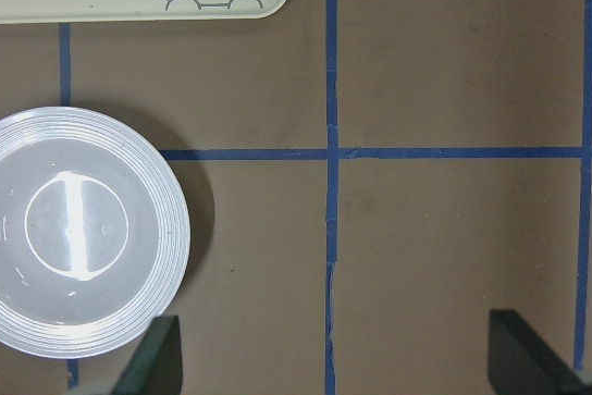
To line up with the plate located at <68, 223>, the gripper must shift left.
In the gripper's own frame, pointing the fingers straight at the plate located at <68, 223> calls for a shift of 22.3 cm left and 5.3 cm down.
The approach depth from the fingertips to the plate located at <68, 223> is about 30.5 cm.
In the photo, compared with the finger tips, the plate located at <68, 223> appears higher.
